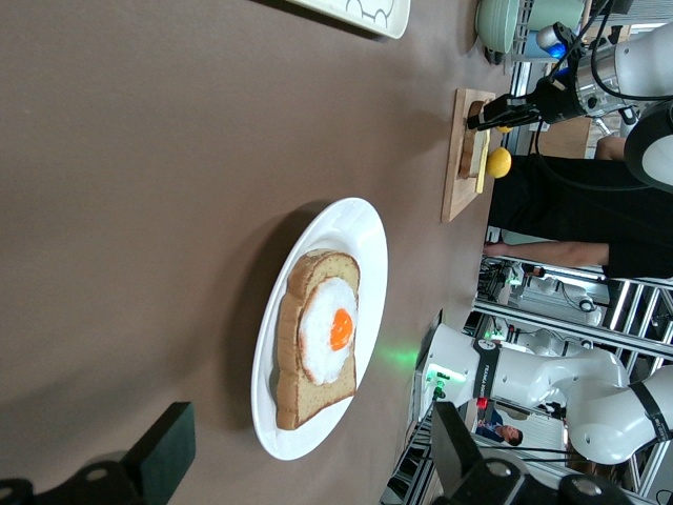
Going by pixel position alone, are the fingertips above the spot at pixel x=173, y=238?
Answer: No
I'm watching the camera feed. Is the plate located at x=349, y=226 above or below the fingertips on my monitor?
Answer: Above
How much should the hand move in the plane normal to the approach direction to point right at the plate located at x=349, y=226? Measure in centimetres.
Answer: Right by 1.8 cm, then up by 7.2 cm
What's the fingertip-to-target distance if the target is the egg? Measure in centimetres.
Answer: About 16.2 cm
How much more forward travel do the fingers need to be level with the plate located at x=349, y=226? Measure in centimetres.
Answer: About 20.1 cm
